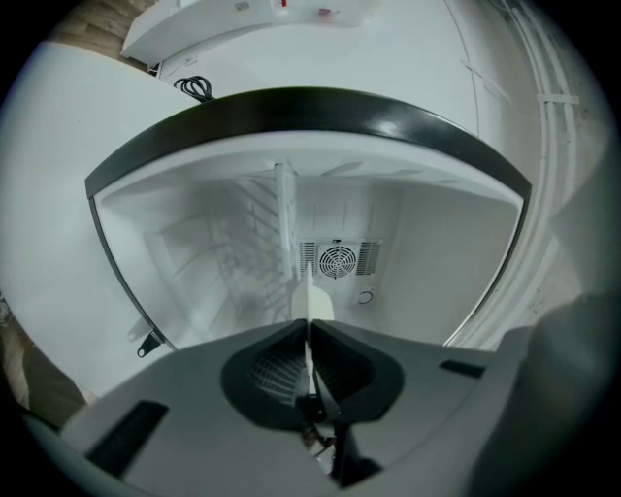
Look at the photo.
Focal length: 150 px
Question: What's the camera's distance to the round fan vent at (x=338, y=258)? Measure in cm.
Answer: I'd estimate 30.7cm.

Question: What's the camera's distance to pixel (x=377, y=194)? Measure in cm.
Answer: I'd estimate 25.8cm.

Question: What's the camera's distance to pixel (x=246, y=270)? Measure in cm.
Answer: I'd estimate 32.3cm.

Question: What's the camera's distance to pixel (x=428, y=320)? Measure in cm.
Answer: I'd estimate 19.7cm.

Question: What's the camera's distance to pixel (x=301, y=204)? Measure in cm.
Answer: I'd estimate 26.5cm.

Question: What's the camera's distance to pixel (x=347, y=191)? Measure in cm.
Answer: I'd estimate 25.6cm.

